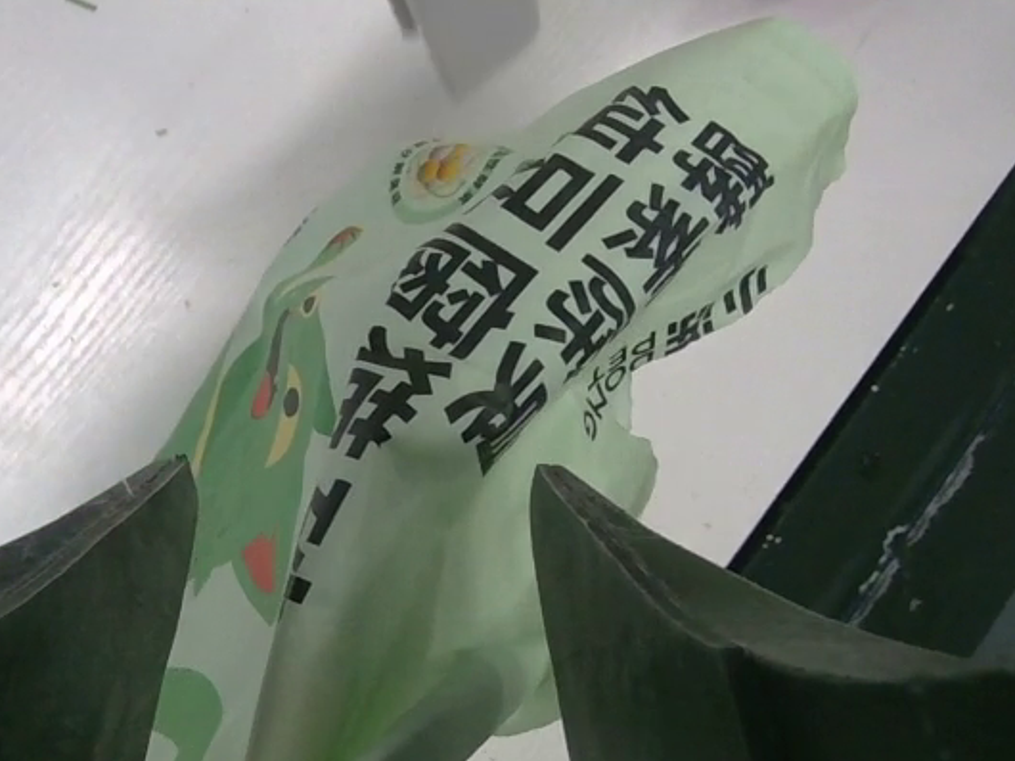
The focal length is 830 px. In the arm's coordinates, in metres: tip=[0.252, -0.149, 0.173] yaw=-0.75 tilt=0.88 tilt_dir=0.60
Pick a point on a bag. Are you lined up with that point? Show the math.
Bag: at (529, 259)
Spot straight below the gripper: (363, 475)
Error right in the image ≈ 0.030 m
Error up in the image ≈ 0.039 m
Image right, in the arm's axes = (cos(yaw), sin(yaw)) = (cos(-0.75), sin(-0.75)) = (0.732, -0.682)
Image up, in the arm's axes = (-sin(yaw), cos(yaw)) = (0.682, 0.732)
Move = error right × image right + error up × image up = 0.030 × (0.732, -0.682) + 0.039 × (0.682, 0.732) = (0.049, 0.008) m
New position = tip + move = (0.252, -0.149) + (0.049, 0.008) = (0.301, -0.141) m
Length of the move = √(0.049² + 0.008²) = 0.050 m
Lined up (within 0.02 m)? 0.050 ≥ 0.02, so no
